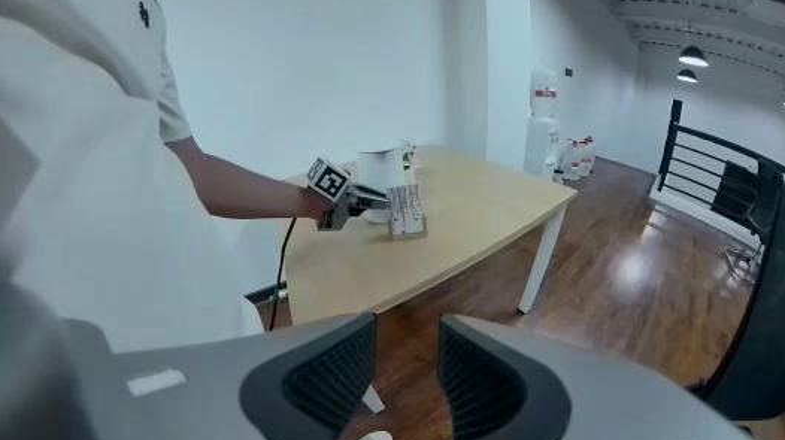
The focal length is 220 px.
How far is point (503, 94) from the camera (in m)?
1.320
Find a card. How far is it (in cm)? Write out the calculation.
Location: (405, 211)
Edge pixels: (406, 184), (408, 237)
Span in the image = √((408 - 406)² + (237 - 184)²) = 53 px
Actual span ≈ 13.9 cm
Depth = focal length · actual span / span in the image = 220 · 13.9 / 53 = 57.7 cm
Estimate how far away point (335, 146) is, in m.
1.149
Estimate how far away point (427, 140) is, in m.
1.419
